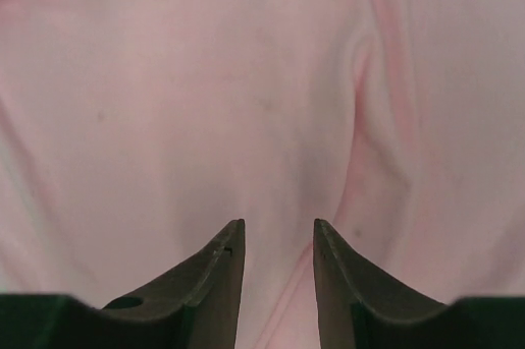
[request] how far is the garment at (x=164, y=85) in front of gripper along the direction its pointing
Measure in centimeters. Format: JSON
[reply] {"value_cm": 11.5}
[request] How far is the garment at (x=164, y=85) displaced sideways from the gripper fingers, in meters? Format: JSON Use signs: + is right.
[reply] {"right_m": -0.069}
